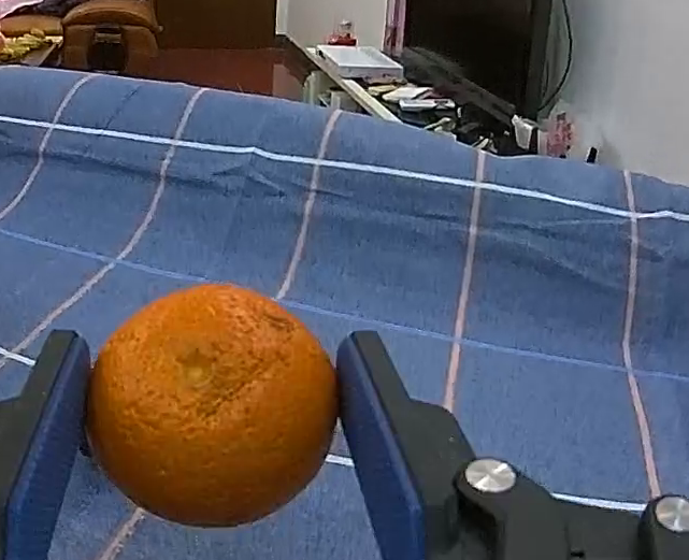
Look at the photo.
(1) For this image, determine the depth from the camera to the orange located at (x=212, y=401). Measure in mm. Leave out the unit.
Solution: 105
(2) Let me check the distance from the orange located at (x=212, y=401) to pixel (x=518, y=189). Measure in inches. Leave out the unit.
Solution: 10.8
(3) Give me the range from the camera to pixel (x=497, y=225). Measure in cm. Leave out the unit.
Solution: 34.0
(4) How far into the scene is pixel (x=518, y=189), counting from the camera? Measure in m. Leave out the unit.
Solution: 0.345
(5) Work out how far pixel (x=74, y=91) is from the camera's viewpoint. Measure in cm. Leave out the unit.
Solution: 40.0
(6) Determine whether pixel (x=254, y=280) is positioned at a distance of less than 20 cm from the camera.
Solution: No.
